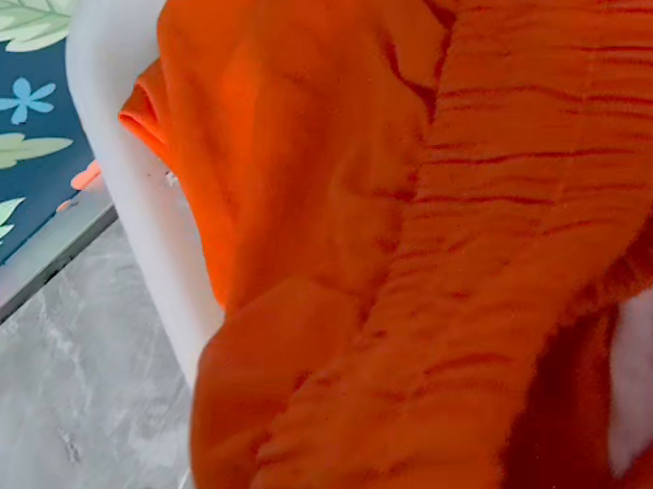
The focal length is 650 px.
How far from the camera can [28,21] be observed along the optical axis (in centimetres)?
27.5

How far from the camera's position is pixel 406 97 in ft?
0.44

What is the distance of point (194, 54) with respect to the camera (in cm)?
19.1

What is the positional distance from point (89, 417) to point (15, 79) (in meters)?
0.17

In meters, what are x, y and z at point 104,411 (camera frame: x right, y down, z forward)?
(-0.113, 0.079, 0.367)

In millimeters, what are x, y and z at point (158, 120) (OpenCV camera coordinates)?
(-56, -41, 223)

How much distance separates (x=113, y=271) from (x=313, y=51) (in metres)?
0.24

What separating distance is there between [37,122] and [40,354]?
0.416 feet

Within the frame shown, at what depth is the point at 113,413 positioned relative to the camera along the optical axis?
14.36 inches

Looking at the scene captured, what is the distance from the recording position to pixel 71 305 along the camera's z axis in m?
0.38

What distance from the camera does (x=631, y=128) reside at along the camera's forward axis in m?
0.11

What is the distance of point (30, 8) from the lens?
270mm

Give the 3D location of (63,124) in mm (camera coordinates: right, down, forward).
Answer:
(-132, -60, 342)

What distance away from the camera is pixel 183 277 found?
0.22 meters

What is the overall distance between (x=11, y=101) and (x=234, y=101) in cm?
18.1

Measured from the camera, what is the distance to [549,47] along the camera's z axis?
0.398 ft
